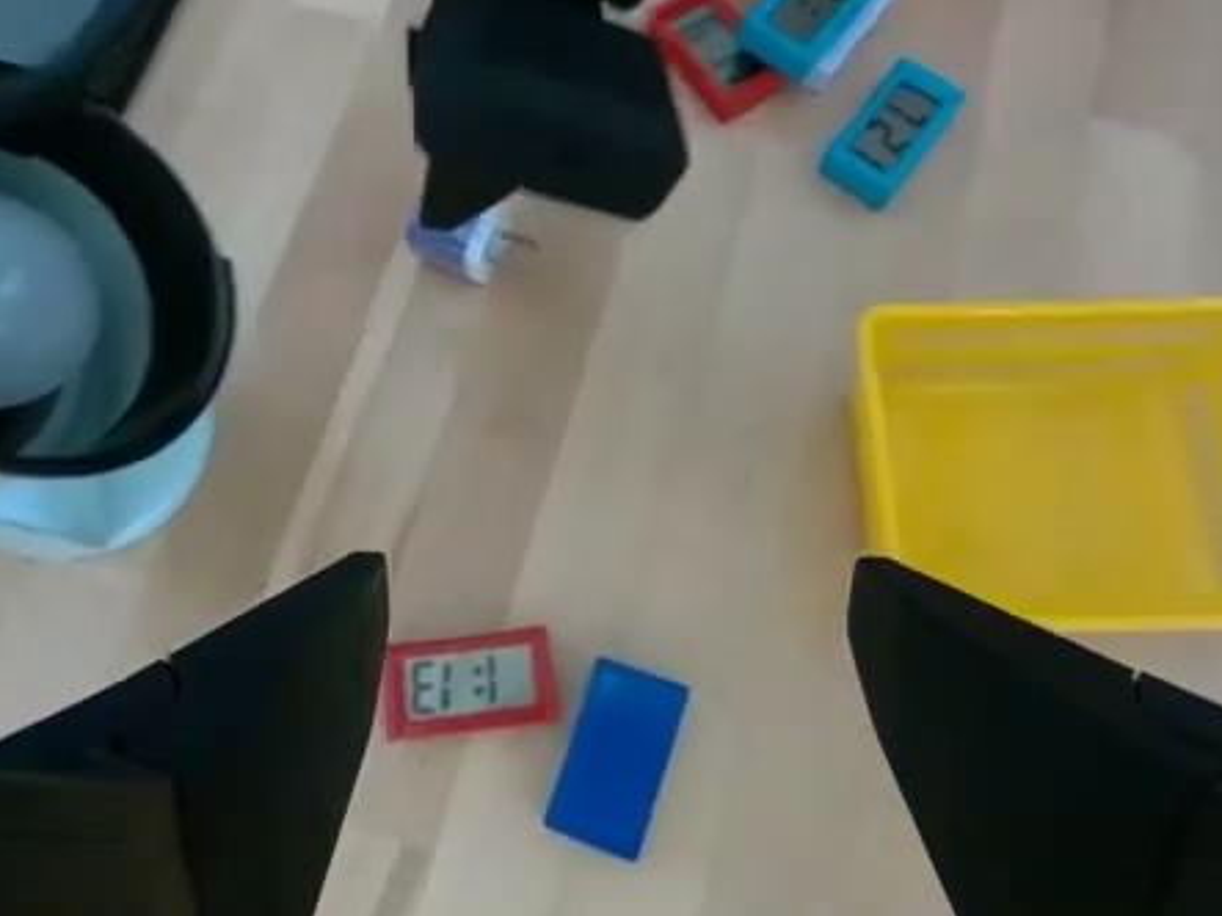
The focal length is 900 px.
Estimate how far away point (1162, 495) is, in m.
0.350
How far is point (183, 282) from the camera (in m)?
0.266
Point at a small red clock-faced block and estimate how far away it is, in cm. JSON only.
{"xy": [470, 682], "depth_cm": 32.5}
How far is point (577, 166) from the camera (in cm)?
20.0
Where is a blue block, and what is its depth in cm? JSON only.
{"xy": [616, 754], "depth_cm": 31.2}
